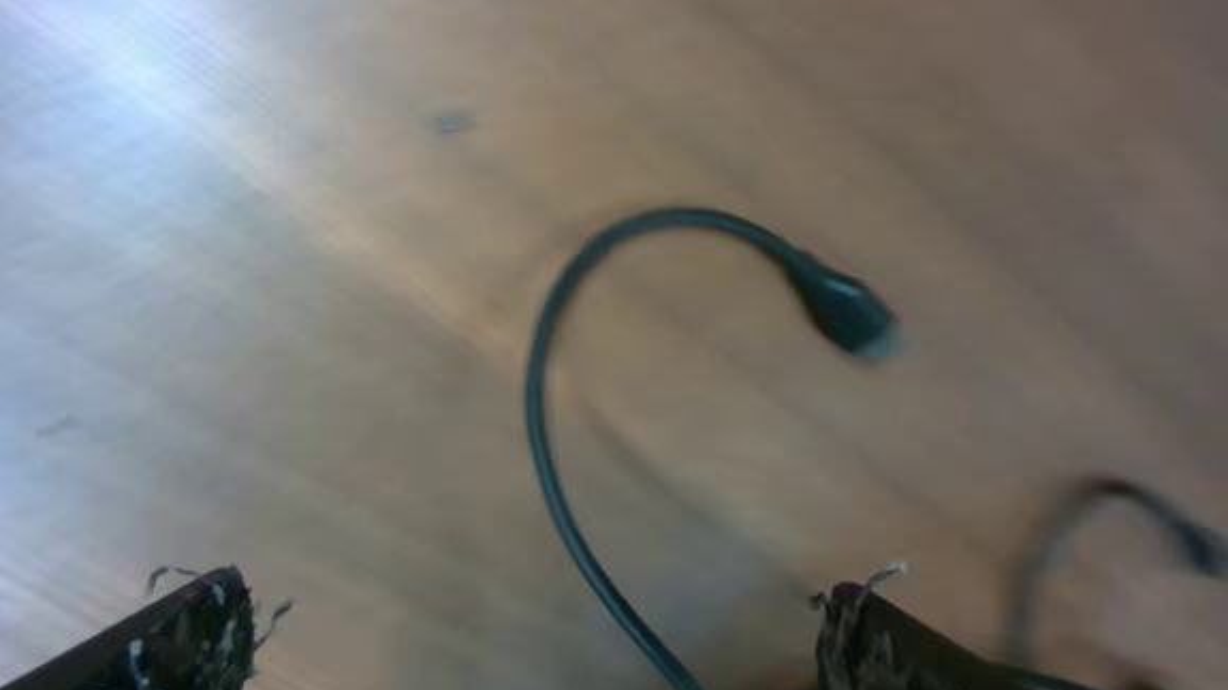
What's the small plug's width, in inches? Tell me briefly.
In reality, the small plug is 0.9 inches wide.

